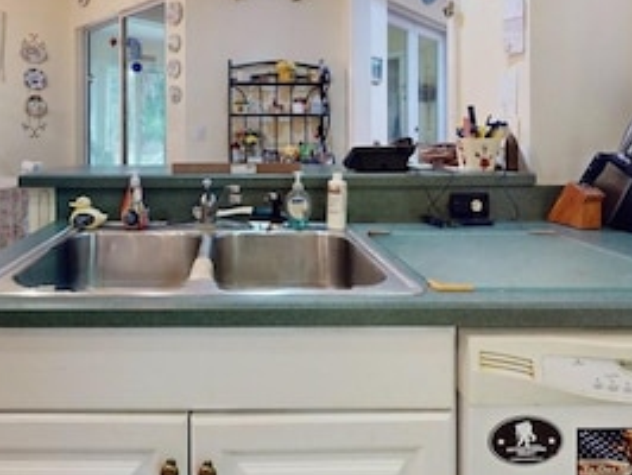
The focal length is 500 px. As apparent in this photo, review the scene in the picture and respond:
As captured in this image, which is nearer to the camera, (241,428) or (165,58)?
(241,428)

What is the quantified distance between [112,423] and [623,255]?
1109mm

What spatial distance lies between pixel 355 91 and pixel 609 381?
2812 mm

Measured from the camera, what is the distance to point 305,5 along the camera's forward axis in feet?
11.5

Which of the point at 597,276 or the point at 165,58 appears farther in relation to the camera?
the point at 165,58

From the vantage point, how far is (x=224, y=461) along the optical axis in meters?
0.93

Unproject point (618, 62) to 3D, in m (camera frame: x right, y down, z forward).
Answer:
(0.83, -0.54, 1.67)

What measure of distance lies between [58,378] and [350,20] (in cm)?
327

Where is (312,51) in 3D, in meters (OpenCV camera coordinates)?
(-0.06, -1.39, 3.60)

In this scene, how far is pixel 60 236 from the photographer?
1.21 meters

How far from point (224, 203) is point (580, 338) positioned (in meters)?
0.88

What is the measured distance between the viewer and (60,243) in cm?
118

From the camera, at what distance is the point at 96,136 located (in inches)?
188

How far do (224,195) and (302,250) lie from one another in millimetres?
280

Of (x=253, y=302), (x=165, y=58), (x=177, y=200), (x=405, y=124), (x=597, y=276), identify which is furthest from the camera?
(x=405, y=124)

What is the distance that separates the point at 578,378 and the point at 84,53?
4.99 metres

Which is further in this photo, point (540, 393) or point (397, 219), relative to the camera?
point (397, 219)

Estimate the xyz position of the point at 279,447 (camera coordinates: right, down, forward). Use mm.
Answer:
(-88, 327, 942)

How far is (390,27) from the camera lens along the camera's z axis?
13.1ft

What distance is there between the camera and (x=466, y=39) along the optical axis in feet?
6.27

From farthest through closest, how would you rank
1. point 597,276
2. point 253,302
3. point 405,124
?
point 405,124 > point 597,276 > point 253,302

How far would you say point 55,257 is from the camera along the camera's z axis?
45.8 inches

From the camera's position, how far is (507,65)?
1.72 meters
